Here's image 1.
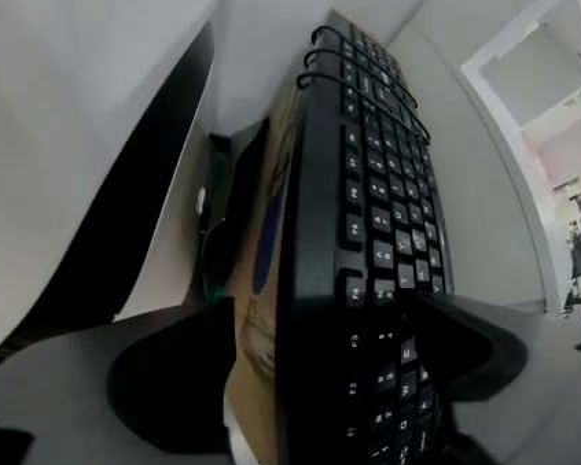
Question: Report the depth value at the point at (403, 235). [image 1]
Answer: ~115 mm

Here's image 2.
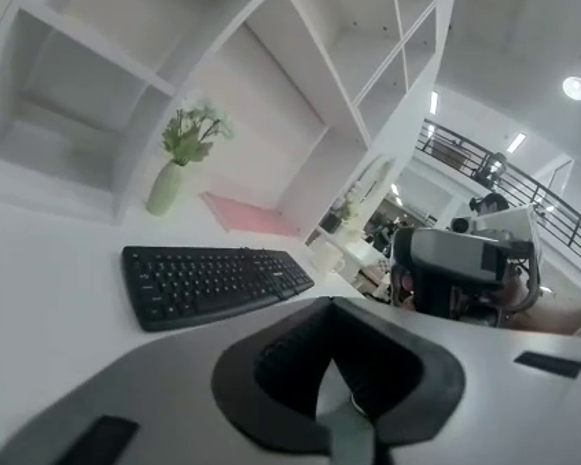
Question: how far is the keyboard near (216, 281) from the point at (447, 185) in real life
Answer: ~3983 mm

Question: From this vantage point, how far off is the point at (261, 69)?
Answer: ~519 mm

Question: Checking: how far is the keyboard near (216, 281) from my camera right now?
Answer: ~368 mm

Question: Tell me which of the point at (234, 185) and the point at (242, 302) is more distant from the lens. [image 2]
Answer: the point at (234, 185)

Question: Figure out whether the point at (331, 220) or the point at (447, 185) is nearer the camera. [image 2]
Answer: the point at (331, 220)

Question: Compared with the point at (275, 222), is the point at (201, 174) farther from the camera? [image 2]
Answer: no

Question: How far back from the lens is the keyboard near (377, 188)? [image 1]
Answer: ~113 mm

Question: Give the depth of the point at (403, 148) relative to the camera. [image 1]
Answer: ~131 mm

